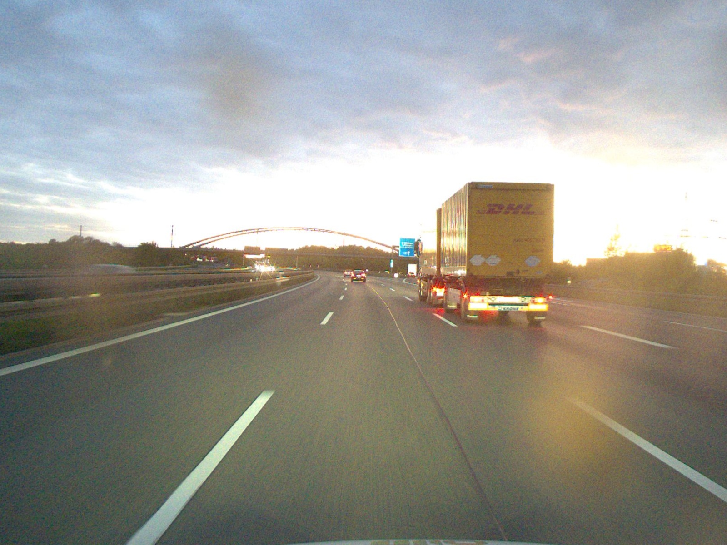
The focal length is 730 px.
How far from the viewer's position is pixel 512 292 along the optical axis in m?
21.6

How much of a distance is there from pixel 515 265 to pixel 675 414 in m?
12.5

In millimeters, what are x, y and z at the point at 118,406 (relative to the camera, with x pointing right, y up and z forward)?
(-2642, -1381, 8032)

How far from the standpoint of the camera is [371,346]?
14621 mm

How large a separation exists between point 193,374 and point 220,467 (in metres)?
4.97

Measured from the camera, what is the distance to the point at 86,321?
17.6m

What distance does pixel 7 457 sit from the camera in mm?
5897

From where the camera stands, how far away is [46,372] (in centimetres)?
1041

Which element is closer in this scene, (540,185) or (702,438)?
(702,438)

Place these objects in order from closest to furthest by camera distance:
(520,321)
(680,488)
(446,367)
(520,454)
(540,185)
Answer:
1. (680,488)
2. (520,454)
3. (446,367)
4. (540,185)
5. (520,321)

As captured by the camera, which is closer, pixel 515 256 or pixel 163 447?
pixel 163 447

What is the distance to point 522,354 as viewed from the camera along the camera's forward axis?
1329 centimetres

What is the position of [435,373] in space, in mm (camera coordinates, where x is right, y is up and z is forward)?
(1075, -1422, 10817)

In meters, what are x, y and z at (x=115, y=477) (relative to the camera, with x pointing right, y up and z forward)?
(-1.79, -1.41, 5.37)

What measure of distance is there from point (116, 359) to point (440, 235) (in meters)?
18.3

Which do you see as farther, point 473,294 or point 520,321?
point 520,321

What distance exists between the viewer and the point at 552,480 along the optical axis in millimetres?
5331

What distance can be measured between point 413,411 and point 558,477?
2.67m

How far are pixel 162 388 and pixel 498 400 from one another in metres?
4.18

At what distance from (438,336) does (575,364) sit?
5246 mm

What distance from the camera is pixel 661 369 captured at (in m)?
11.3

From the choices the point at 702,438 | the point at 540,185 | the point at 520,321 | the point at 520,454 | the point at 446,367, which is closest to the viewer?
the point at 520,454

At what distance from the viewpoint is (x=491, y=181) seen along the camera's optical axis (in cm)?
1995
